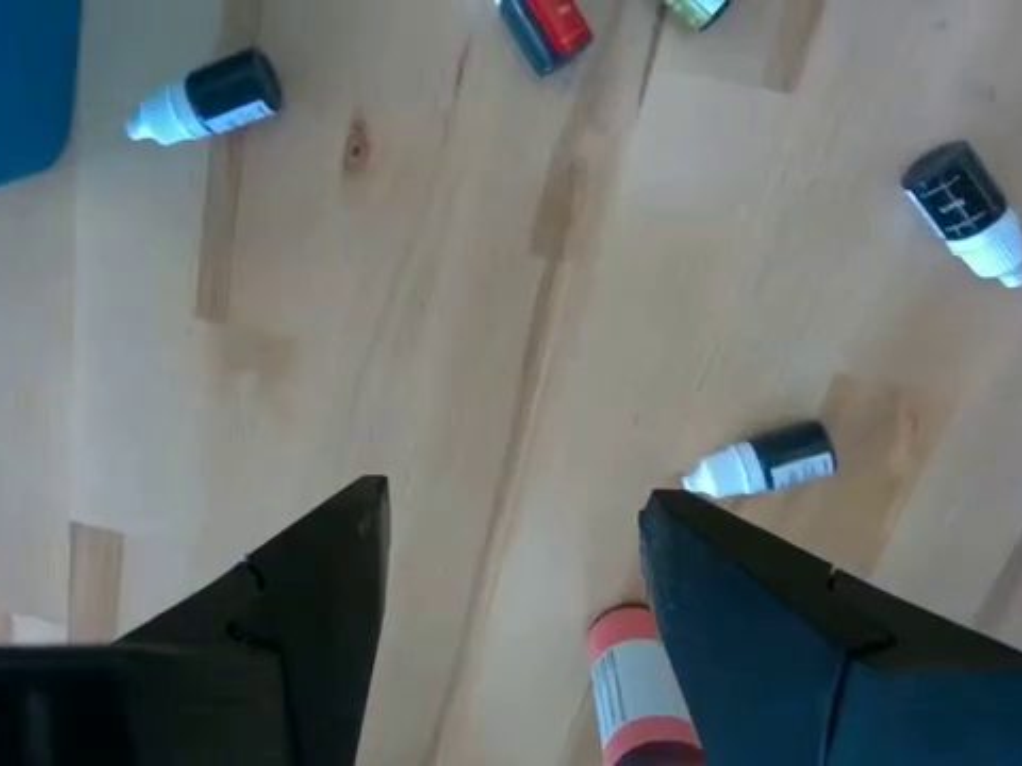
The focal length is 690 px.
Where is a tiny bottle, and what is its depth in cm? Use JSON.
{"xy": [784, 458], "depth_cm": 22.5}
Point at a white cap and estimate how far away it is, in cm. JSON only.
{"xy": [993, 252], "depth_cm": 20.1}
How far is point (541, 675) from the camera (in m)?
0.282
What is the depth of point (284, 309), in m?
0.239
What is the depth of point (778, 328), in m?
0.228
